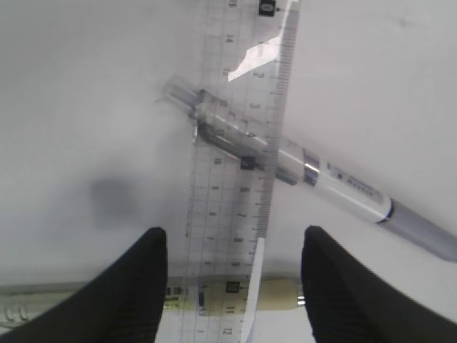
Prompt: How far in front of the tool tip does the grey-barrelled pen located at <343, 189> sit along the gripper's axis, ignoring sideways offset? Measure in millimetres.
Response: 15 mm

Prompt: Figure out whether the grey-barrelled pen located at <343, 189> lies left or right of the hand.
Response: right

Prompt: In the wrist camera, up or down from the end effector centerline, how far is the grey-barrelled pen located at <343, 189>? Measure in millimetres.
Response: up: 17 mm

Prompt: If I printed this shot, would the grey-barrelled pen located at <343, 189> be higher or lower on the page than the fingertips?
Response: higher

